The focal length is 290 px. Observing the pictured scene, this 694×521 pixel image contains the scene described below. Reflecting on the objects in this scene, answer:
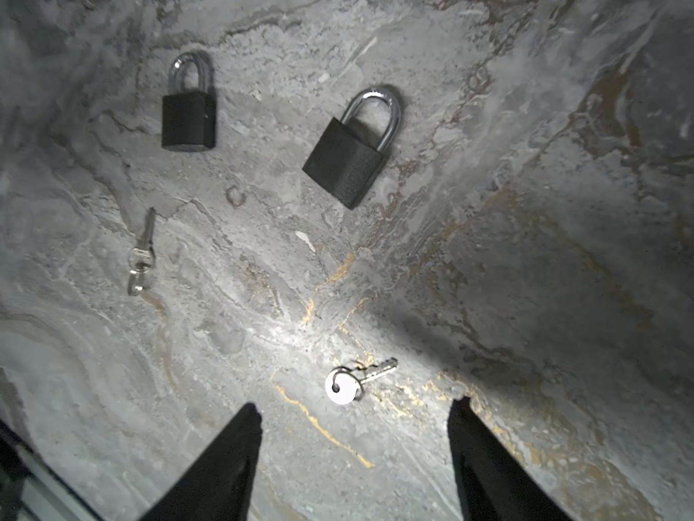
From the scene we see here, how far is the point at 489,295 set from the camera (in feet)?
0.418

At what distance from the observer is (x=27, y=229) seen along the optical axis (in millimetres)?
238

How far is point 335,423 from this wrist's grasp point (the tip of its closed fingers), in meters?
0.069

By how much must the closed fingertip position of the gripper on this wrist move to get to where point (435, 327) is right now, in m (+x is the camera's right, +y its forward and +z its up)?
(0.040, 0.041, 0.019)

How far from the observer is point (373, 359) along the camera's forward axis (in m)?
0.147

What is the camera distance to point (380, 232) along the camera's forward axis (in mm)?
143

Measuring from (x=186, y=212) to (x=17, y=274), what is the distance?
0.609ft

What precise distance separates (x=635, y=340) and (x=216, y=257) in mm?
204

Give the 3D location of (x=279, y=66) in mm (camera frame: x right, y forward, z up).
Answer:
(-37, 156, 98)

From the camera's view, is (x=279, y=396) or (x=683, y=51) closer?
(x=683, y=51)

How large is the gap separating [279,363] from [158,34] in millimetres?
204

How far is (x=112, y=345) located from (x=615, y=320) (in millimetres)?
291

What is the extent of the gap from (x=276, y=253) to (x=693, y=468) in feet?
0.635

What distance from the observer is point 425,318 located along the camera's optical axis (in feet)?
0.451

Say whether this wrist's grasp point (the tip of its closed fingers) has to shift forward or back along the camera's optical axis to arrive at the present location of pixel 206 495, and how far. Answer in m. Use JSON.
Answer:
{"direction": "back", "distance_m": 0.032}

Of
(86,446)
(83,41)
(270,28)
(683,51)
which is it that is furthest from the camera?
(86,446)

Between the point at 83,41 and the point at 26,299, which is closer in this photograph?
the point at 83,41

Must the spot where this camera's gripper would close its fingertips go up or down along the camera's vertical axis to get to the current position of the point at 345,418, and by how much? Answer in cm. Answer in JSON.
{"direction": "down", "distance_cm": 2.9}

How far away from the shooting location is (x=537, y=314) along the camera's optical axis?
0.122m

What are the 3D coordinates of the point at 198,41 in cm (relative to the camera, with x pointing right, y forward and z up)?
(-8.9, 17.3, 12.2)

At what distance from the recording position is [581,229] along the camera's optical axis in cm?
11.5

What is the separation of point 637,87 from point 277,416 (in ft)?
0.712

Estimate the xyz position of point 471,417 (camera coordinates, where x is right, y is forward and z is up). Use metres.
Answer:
(0.035, 0.082, -0.041)

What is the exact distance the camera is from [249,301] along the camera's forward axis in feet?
0.560

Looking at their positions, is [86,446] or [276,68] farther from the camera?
[86,446]

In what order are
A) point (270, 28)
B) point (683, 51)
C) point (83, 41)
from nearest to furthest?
point (683, 51) → point (270, 28) → point (83, 41)

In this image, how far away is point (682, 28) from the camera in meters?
0.101
